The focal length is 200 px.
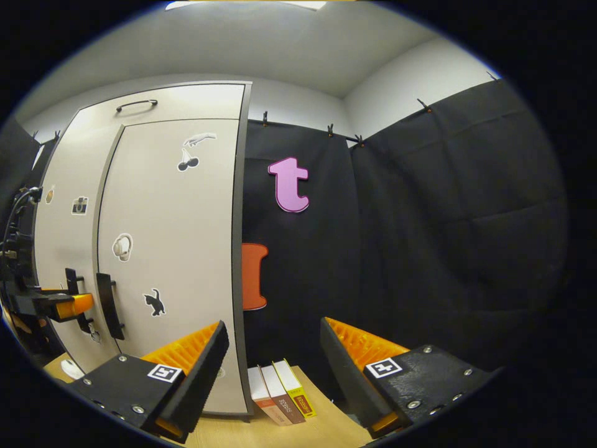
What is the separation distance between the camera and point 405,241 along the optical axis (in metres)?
0.715

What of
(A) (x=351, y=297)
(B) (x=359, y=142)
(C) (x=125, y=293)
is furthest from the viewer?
(B) (x=359, y=142)

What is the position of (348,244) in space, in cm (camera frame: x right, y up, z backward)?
(22.8, -10.2, -87.4)

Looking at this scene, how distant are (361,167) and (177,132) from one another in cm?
91.2

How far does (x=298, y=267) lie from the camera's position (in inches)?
30.31

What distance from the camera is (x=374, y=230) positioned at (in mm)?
866

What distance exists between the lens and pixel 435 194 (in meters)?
0.614

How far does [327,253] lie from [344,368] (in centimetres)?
75.5

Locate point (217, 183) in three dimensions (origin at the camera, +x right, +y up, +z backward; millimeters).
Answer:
(-132, 77, -305)

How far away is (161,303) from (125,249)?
120mm

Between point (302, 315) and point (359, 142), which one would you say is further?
point (359, 142)

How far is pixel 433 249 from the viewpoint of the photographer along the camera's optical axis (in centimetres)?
59.9

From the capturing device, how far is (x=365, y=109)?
4.990 feet

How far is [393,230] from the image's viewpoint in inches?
30.46

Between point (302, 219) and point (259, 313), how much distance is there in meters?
0.457

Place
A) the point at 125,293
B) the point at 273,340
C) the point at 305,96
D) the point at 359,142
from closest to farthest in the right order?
the point at 125,293 → the point at 273,340 → the point at 359,142 → the point at 305,96

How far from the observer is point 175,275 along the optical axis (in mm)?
261

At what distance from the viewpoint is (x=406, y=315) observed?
2.021 ft

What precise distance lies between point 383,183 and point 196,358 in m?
0.947

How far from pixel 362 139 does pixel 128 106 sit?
1.124 metres

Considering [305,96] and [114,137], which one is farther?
[305,96]

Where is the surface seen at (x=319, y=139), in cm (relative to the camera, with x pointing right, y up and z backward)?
(12.5, 51.1, -96.9)
